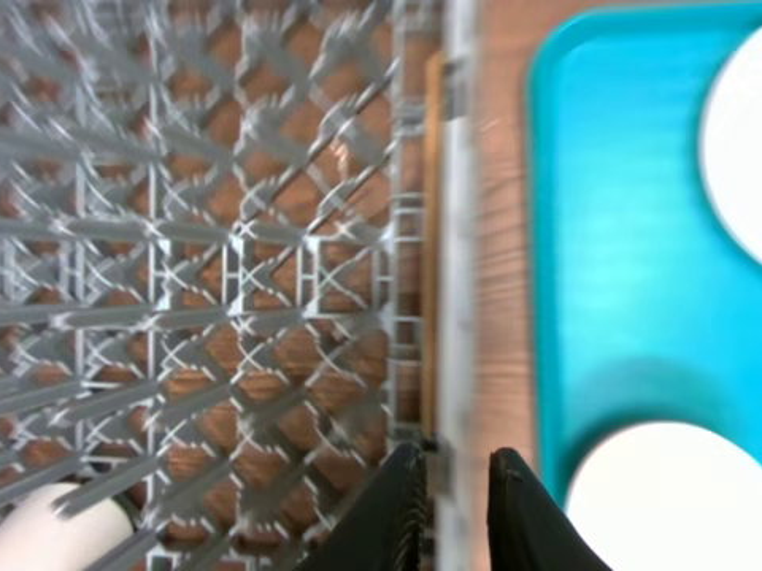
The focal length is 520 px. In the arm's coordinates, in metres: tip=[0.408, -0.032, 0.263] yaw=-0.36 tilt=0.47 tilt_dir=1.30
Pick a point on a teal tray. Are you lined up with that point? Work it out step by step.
Teal tray: pixel (685, 338)
Going straight down, the gripper lands at: (475, 341)
Gap right in the image ≈ 0.141 m
Gap up in the image ≈ 0.005 m
Image right, in the arm's axes = (cos(yaw), sin(yaw)) = (cos(-0.36), sin(-0.36)) = (0.936, -0.352)
Image up, in the arm's axes = (-sin(yaw), cos(yaw)) = (0.352, 0.936)
Move = gap right × image right + gap up × image up = 0.141 × (0.936, -0.352) + 0.005 × (0.352, 0.936) = (0.134, -0.045) m
Target = tip + move = (0.408, -0.032) + (0.134, -0.045) = (0.542, -0.077) m
Distance to move = √(0.134² + (-0.045)²) = 0.141 m
Lined up (within 0.02 m)? 0.141 ≥ 0.02, so no
